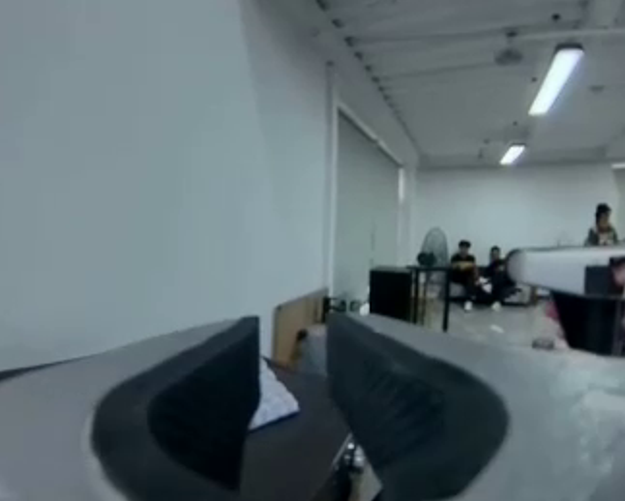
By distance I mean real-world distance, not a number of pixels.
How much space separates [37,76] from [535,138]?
5.471 metres

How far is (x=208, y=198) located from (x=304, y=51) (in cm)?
123.7

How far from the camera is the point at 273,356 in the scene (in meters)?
1.590

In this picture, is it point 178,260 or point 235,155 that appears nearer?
point 178,260

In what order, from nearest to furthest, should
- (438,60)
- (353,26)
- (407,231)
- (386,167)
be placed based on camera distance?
(353,26) → (438,60) → (386,167) → (407,231)

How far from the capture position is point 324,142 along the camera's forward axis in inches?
75.71

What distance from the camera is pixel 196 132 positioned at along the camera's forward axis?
38.79 inches

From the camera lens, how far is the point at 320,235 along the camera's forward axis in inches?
78.24

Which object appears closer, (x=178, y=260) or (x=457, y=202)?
(x=178, y=260)

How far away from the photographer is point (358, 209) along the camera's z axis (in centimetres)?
311.1

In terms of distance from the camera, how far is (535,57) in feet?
6.060

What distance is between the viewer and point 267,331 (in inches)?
61.48

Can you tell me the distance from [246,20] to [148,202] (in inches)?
39.55

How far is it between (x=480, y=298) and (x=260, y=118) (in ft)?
17.159

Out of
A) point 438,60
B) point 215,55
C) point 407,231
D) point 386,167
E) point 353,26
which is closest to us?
point 215,55

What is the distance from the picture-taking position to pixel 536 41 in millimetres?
1636

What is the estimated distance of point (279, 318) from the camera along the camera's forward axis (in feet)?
5.266

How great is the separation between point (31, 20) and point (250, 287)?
1.317m

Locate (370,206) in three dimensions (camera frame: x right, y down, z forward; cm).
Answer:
(70.0, -51.8, 346.7)

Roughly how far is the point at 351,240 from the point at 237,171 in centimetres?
191.5

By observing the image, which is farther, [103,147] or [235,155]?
[235,155]

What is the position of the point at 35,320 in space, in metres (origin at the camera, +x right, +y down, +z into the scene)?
(-0.722, 0.235, 0.613)

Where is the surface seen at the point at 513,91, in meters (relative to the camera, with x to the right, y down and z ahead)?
(2.219, -1.560, 2.511)
